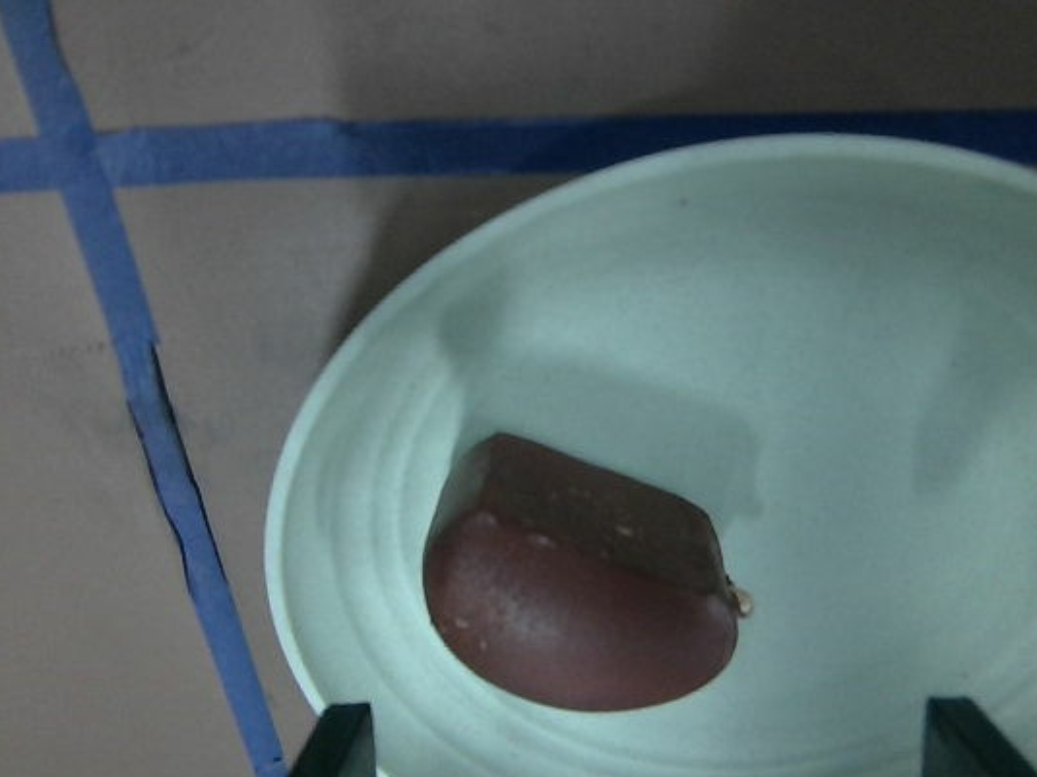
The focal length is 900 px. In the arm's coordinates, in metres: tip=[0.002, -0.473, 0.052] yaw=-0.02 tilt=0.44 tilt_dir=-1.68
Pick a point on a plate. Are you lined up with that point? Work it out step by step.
Plate: at (902, 357)
Going straight down, the gripper lands at: (641, 677)
Gap right in the image ~ 0.051 m
Gap up in the image ~ 0.048 m
Image right, in the arm's axes = (cos(yaw), sin(yaw)) = (cos(-0.02), sin(-0.02)) = (1.000, -0.020)
Image up, in the arm's axes = (-sin(yaw), cos(yaw)) = (0.020, 1.000)
Move = gap right * image right + gap up * image up = 0.051 * (1.000, -0.020) + 0.048 * (0.020, 1.000) = (0.052, 0.047) m
Target = tip + move = (0.002, -0.473) + (0.052, 0.047) = (0.054, -0.426) m
Distance to move = sqrt(0.052**2 + 0.047**2) = 0.070 m
Lined up (within 0.02 m)? 0.070 >= 0.02, so no
